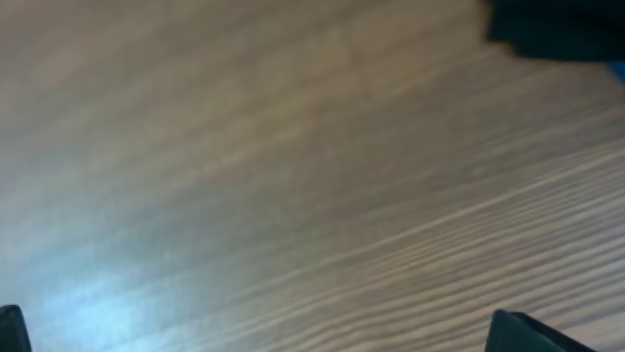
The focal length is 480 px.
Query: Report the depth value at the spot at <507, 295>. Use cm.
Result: 38.2 centimetres
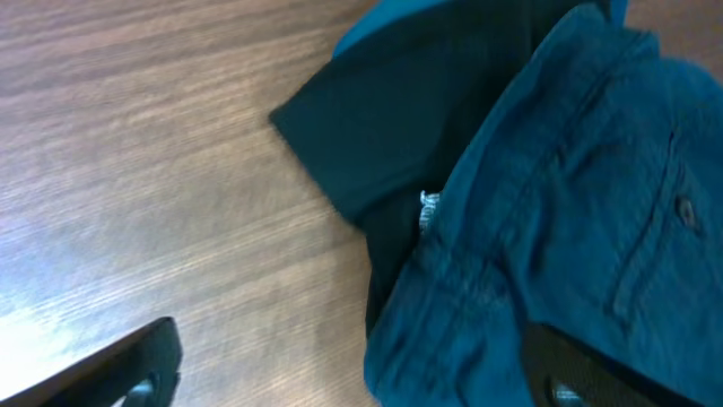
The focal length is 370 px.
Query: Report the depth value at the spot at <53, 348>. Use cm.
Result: 16.7 centimetres
